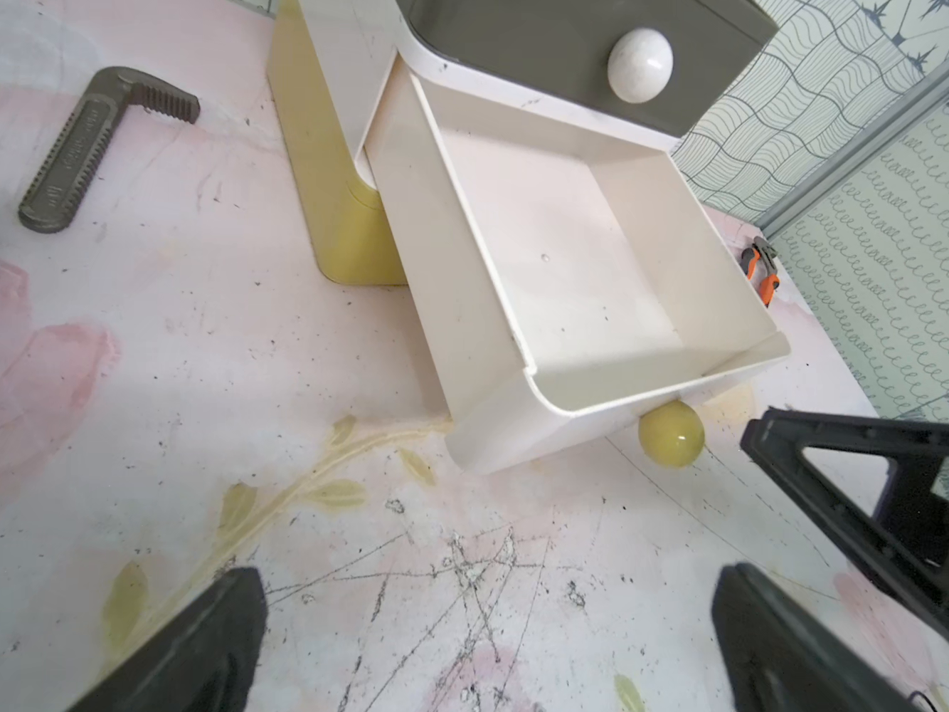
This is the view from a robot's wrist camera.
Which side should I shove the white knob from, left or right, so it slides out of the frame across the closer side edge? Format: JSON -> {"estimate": "left"}
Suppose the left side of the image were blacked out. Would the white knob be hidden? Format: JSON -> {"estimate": "no"}
